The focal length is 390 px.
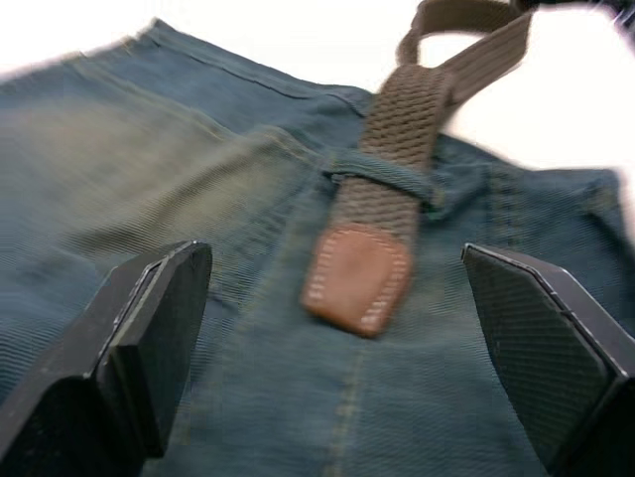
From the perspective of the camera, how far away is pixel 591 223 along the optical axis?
0.499ft

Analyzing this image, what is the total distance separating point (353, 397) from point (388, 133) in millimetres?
122

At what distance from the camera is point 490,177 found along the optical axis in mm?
171

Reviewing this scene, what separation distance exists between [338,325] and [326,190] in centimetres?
7.3

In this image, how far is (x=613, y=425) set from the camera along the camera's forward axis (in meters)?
0.058

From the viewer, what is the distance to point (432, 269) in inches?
6.04

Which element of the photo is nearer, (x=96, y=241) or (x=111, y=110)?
(x=96, y=241)

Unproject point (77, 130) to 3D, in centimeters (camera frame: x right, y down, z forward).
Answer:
(-12.8, -5.7, 21.1)

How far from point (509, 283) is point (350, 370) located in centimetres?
5.6

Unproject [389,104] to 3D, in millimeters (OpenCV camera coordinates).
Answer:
(38, -67, 198)

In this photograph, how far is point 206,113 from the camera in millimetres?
218

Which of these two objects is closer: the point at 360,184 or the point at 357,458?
the point at 357,458

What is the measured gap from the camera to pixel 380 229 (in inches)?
5.75

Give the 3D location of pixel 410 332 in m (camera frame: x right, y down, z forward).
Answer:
(0.032, 0.032, 0.130)

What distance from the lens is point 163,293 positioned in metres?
0.069

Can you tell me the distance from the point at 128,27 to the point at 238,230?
262 millimetres

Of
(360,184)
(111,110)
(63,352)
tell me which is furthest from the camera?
(111,110)

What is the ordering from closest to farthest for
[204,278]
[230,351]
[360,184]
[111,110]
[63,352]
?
[63,352]
[204,278]
[230,351]
[360,184]
[111,110]

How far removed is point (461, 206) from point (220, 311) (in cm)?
10.7

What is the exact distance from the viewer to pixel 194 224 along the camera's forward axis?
161 millimetres

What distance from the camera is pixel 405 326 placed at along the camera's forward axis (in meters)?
0.132

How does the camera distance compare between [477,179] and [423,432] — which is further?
[477,179]

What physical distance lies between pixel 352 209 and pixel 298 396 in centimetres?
7.3
